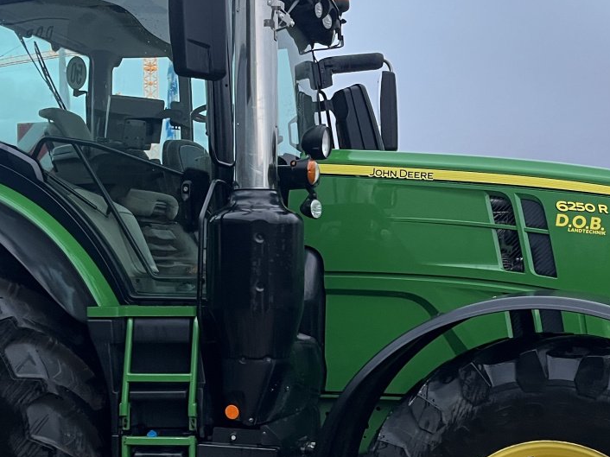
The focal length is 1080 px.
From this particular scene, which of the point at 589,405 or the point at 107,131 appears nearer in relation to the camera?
the point at 589,405

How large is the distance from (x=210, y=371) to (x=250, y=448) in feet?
1.09

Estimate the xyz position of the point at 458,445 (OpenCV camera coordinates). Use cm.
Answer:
(49, 70, 345)

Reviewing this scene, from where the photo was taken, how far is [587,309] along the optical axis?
3.53m

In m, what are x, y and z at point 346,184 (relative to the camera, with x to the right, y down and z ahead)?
(0.16, -0.16, 4.09)

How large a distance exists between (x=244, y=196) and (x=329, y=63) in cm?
149

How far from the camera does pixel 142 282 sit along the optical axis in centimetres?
408

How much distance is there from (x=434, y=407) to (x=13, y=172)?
76.9 inches

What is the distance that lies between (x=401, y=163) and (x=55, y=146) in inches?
53.5

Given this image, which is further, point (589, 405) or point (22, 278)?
point (22, 278)

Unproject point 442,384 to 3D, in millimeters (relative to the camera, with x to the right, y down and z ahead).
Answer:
(450, 511, 3515)

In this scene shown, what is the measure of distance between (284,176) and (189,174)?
406 mm

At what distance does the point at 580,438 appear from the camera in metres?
3.39

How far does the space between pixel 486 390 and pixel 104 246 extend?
1.57m

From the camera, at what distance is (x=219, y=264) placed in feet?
12.4

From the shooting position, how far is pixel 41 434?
12.1ft

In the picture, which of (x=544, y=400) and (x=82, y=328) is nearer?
(x=544, y=400)

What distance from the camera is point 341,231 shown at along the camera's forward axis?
4.08 metres

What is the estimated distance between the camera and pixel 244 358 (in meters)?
3.76

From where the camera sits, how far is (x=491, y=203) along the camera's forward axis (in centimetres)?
400

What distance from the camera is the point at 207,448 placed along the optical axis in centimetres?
375
